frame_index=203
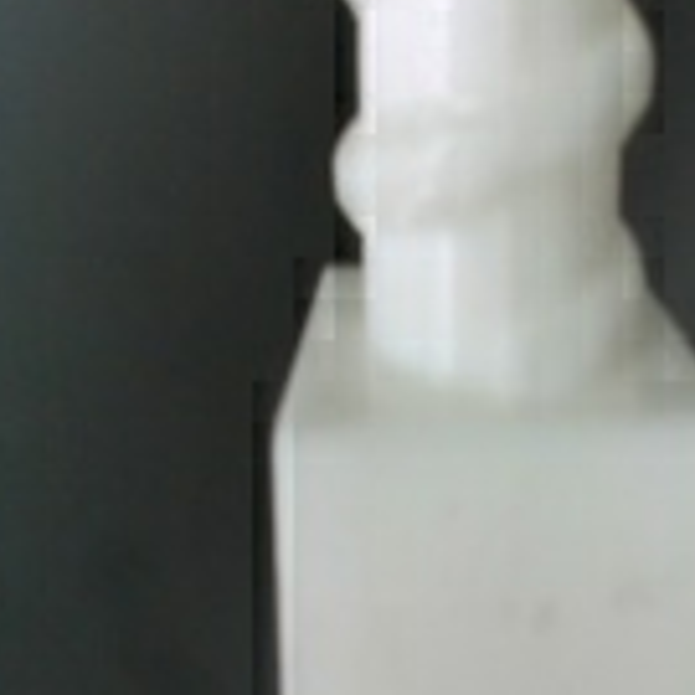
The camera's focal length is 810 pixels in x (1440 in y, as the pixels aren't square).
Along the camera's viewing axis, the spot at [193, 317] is 152 mm out.
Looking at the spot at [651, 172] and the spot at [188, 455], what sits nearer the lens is the spot at [651, 172].
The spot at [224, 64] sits 143 mm from the camera.
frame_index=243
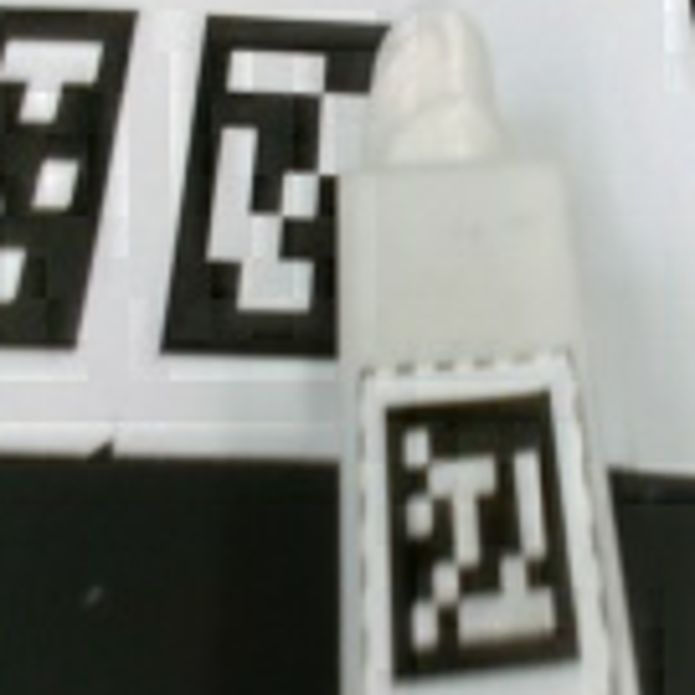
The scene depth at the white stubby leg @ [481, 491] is 89 mm.
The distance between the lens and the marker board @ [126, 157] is 153 mm.
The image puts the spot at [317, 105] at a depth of 156 mm.
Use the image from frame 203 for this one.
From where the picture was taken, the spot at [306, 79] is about 141 mm away.
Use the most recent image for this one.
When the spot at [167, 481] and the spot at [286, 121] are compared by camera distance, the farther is the spot at [286, 121].
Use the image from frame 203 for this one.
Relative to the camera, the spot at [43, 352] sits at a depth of 157 mm.
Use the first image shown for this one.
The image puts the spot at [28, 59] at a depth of 148 mm.
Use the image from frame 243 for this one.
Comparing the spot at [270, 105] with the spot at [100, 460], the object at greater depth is the spot at [270, 105].
